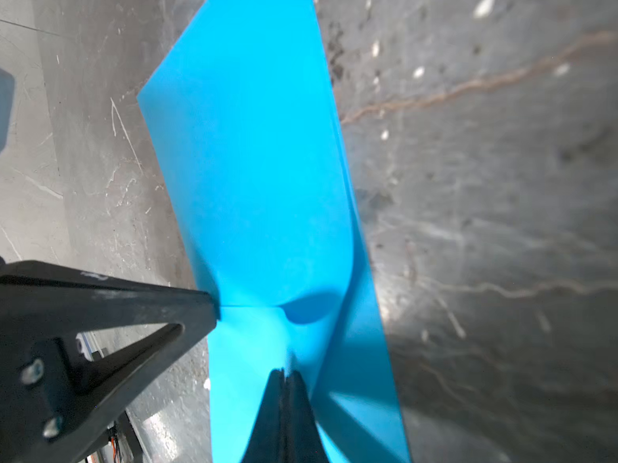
Find the depth of the paper @ <265, 199>. In millimetres, please. Roughly is fine.
90
Find the depth of the surface at <142, 267>. In millimetres, please. Roughly is fine.
190
Find the depth of the surface at <249, 265>. In millimetres, please. Roughly is fine.
102
Find the depth of the surface at <49, 284>. In millimetres, please. Roughly is fine.
92
